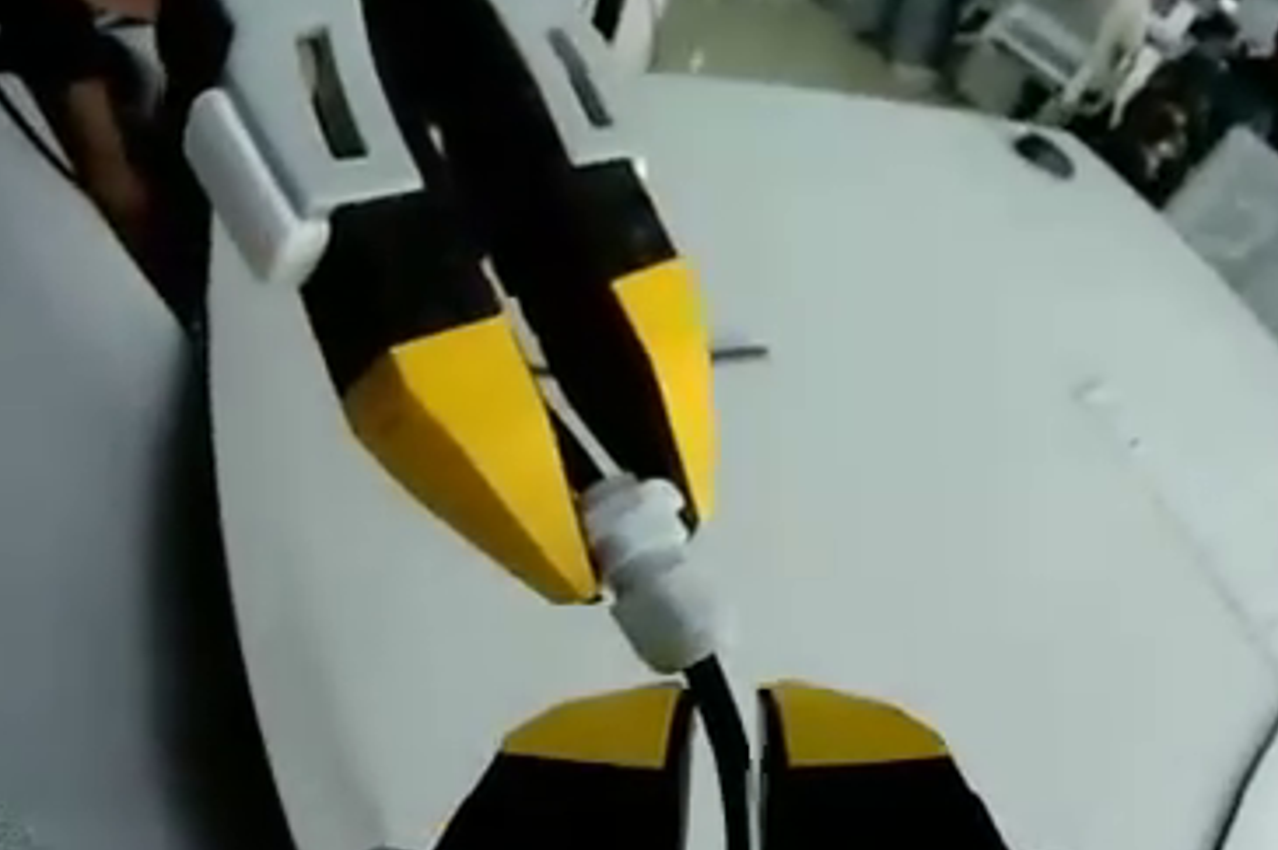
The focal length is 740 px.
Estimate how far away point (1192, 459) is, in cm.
53.0
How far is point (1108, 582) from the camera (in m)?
0.397
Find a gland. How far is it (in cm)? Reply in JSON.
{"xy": [649, 557], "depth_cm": 10.6}
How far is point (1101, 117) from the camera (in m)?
2.759
